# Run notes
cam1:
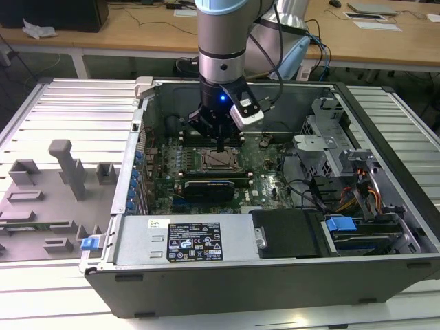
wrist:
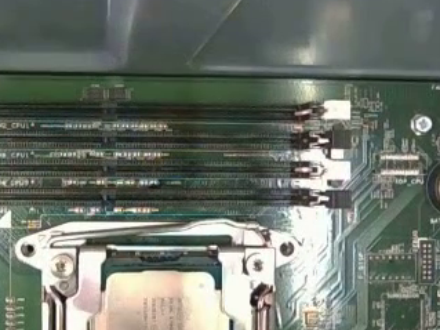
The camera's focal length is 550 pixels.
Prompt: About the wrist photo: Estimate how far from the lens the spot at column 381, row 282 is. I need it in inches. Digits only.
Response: 8.5

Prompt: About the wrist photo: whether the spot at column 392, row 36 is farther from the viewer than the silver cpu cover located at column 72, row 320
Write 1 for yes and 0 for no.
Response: 0

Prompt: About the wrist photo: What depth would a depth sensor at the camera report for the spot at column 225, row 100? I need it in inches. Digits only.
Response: 8.0

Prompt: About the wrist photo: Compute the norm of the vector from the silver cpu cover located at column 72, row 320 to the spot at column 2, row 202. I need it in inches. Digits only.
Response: 1.9

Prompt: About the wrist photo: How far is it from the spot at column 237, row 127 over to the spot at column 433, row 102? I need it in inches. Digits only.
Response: 3.0

